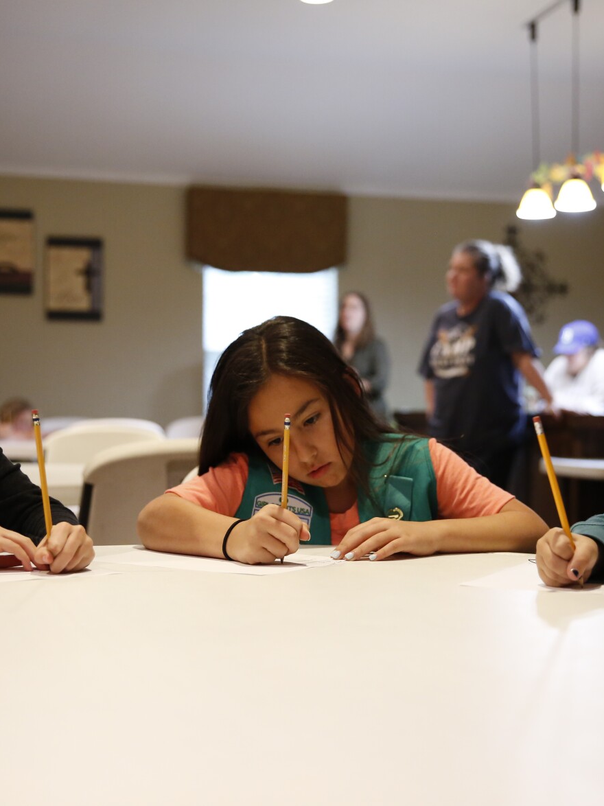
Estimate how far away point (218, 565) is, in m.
1.395
